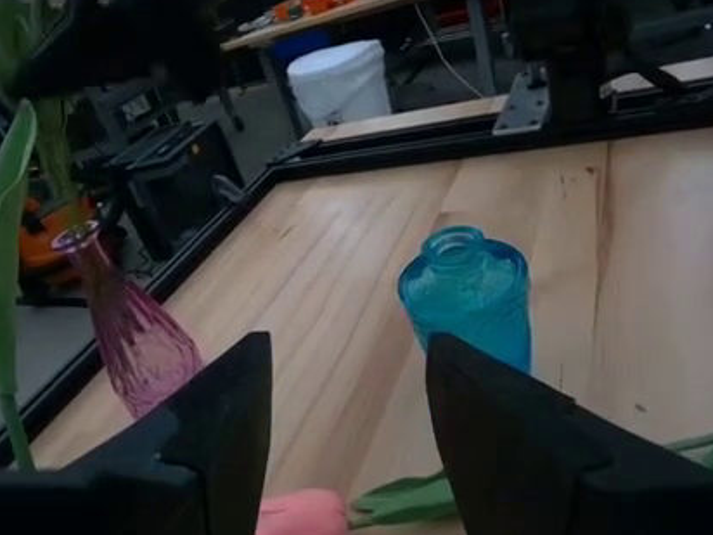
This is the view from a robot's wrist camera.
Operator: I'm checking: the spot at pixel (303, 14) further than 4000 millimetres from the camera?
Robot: No.
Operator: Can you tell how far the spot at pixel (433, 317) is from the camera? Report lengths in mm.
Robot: Approx. 301 millimetres.
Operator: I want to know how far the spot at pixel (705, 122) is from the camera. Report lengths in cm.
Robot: Approx. 52 centimetres.
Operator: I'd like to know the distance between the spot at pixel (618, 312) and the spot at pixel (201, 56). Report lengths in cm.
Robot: Approx. 29 centimetres.
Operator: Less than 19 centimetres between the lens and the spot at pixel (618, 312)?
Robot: No.
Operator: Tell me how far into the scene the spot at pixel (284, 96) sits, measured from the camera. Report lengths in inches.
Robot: Approx. 126 inches.
